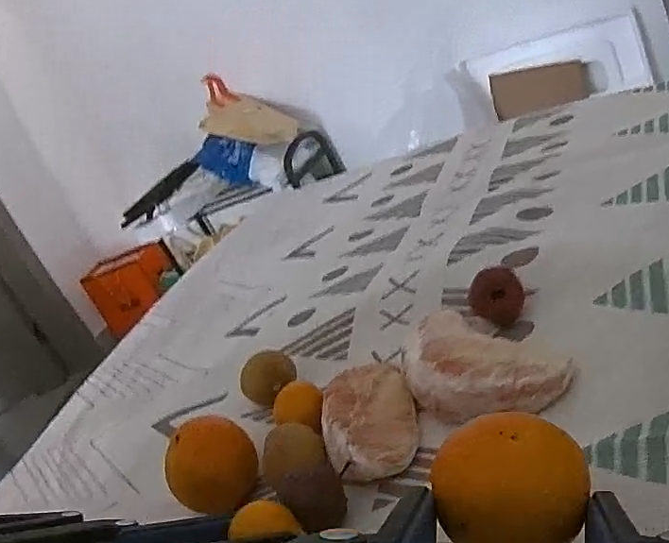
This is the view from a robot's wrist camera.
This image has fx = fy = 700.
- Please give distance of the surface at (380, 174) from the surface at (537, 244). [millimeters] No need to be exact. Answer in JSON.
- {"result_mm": 240}
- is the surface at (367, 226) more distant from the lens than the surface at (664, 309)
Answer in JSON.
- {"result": true}
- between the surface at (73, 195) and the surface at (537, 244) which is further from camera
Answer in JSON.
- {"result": "surface at (73, 195)"}
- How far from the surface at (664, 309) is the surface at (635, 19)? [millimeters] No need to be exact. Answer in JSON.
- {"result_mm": 1472}
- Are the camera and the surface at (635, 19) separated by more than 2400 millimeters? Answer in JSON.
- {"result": false}
